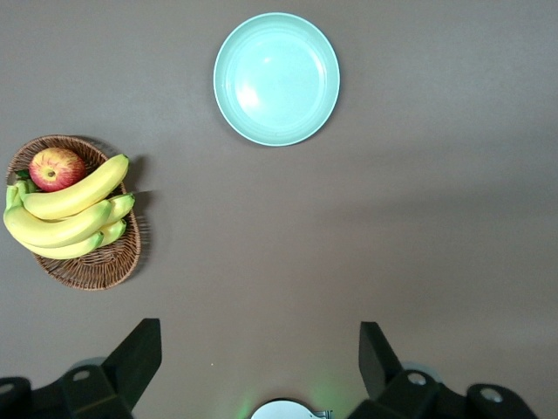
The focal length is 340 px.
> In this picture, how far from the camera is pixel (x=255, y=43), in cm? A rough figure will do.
53
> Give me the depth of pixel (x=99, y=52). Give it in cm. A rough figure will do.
54
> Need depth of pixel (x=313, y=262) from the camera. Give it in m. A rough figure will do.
0.63
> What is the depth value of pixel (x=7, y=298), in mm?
657
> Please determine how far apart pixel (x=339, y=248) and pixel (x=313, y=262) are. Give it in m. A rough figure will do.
0.05
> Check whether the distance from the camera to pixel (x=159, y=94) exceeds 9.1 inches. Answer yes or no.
Yes
